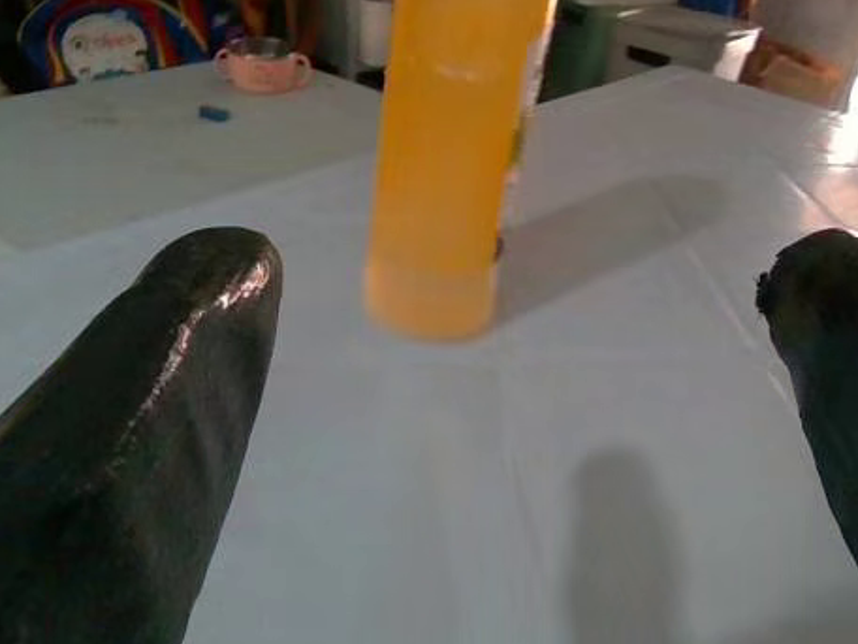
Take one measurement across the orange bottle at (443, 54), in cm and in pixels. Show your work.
Real size ≈ 5.1 cm
Edges: (389, 43), (540, 75)
Size in the image = √((540 - 389)² + (75 - 43)²) = 154 px
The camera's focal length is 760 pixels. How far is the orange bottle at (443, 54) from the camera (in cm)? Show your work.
Depth = focal length · real size / size in the image = 760 · 5.1 / 154 = 25.2 cm
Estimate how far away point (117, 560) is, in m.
0.060
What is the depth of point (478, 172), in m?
0.257
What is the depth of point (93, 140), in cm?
102.4
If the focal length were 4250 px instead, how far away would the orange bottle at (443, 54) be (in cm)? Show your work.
Depth = focal length · real size / size in the image = 4250 · 5.1 / 154 = 140.7 cm
